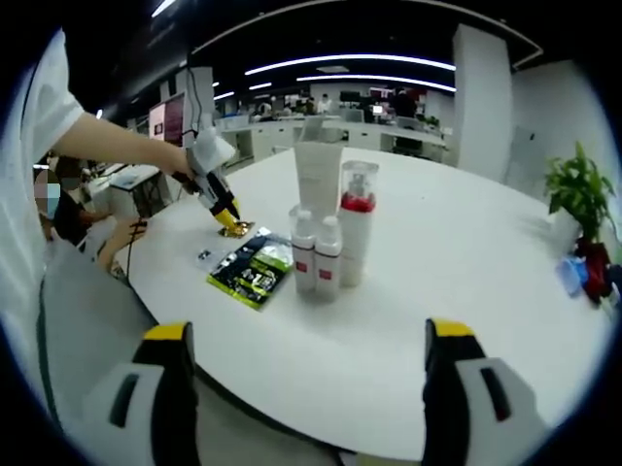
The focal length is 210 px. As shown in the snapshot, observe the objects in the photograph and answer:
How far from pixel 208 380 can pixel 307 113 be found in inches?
227.51

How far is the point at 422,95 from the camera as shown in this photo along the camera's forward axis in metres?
4.000

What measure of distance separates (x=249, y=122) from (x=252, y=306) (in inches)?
161.61

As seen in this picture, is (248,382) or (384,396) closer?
(384,396)

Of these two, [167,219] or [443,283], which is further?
[167,219]

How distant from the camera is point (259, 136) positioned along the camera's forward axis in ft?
9.034

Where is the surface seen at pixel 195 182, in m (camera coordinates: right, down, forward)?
(-0.209, -0.094, 0.328)

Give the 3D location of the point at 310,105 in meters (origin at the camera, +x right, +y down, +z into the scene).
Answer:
(0.041, -3.448, 4.754)

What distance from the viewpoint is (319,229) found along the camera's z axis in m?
0.212

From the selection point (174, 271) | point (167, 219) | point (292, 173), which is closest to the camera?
point (174, 271)

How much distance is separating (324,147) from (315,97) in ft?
20.123

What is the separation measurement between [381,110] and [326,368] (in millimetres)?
5079

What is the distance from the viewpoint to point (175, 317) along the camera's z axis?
0.748ft

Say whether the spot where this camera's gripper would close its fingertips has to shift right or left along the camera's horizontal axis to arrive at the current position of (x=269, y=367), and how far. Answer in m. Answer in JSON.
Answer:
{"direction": "left", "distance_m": 0.054}

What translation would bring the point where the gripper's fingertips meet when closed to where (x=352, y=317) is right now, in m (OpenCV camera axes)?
(0.043, 0.051, 0.107)

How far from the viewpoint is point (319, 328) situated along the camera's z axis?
0.735ft

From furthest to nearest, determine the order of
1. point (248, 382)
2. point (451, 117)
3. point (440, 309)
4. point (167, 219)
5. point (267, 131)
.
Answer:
point (451, 117), point (267, 131), point (167, 219), point (440, 309), point (248, 382)

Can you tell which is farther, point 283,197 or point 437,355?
point 283,197

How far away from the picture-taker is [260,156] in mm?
2925

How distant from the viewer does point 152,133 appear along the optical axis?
24.44 inches

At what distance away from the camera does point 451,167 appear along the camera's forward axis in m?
0.836

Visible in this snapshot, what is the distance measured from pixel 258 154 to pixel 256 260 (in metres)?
2.978

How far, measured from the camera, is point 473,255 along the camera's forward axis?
1.000 ft

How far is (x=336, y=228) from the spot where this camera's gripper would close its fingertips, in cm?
9.8

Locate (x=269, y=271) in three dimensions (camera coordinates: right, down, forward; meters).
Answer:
(-0.060, 0.060, 0.306)

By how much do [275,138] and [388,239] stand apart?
8.907 feet

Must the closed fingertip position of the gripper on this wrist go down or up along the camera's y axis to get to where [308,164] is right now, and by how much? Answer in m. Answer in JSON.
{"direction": "up", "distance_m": 0.133}
